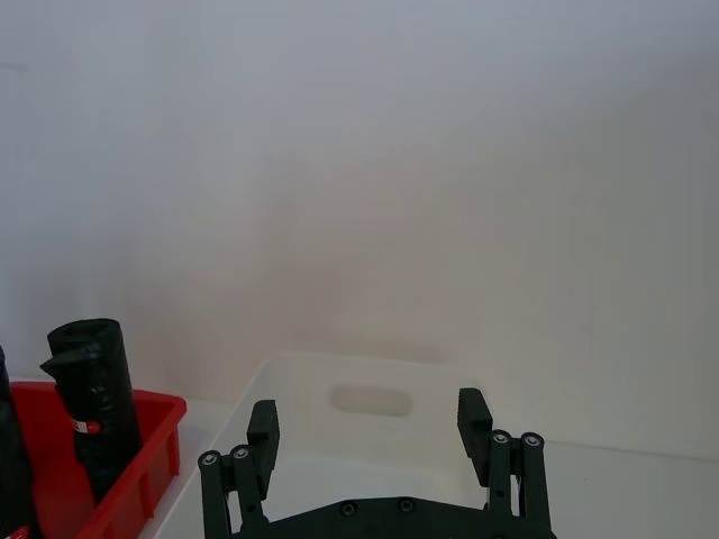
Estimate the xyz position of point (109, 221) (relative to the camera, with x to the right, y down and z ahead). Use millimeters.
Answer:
(-258, -50, 457)

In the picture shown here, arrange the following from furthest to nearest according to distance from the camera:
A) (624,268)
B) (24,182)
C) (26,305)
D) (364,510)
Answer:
(26,305), (24,182), (624,268), (364,510)

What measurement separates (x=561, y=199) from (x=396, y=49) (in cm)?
19.8

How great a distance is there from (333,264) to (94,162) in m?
0.259

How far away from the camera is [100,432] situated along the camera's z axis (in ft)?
1.095

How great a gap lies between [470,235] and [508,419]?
8.46 inches

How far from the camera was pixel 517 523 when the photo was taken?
4.24 inches

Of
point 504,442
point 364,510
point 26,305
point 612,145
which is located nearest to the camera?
point 364,510

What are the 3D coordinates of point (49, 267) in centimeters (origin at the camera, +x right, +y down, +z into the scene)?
(-33.8, -0.2, 48.2)

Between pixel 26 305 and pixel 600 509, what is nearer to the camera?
pixel 600 509

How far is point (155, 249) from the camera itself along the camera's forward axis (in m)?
0.462

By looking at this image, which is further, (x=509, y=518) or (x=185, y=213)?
(x=185, y=213)

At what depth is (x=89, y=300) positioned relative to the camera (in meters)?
0.490

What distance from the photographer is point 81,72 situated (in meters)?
0.411

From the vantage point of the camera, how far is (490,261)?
1.404 feet

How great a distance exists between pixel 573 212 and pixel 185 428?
449 millimetres

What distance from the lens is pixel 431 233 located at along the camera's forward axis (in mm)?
425

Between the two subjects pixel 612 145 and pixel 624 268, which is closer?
pixel 612 145

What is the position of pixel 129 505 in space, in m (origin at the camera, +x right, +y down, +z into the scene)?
(-0.173, 0.179, 0.332)

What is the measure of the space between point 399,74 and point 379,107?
0.032 metres

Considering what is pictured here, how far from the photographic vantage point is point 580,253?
41.6 cm

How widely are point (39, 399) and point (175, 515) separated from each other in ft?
0.851

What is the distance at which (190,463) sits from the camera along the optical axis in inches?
16.78
